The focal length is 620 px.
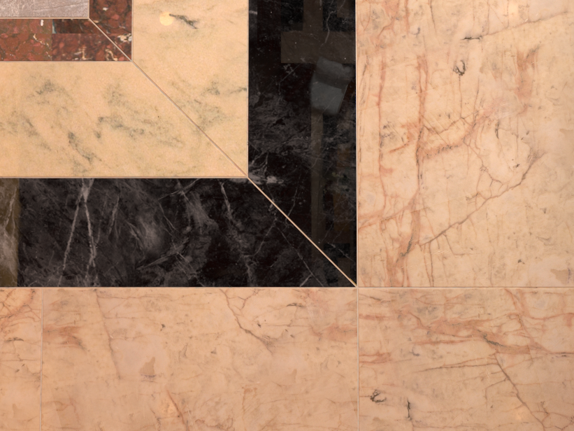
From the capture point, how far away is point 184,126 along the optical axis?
50.9 inches

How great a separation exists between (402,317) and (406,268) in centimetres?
10

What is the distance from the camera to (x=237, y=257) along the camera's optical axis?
1301 mm

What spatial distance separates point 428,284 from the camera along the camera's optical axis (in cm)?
131

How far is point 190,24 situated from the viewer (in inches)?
50.6

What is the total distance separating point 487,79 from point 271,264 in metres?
0.60

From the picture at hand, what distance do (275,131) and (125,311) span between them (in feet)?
1.59

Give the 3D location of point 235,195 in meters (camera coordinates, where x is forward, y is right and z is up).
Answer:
(1.30, -0.11, 0.04)

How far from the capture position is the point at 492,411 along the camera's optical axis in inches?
51.8

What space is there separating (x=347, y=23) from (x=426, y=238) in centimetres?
48

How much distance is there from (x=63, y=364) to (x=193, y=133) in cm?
55

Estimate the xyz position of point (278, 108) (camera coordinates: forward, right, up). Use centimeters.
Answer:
(129, -2, 23)

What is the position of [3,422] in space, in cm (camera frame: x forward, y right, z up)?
(130, -59, -43)

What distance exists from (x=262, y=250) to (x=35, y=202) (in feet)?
1.60

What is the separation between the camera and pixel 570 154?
1.30 metres

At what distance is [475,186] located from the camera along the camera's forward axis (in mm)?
1302

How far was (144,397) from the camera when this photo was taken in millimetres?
1307

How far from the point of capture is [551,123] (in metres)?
1.30
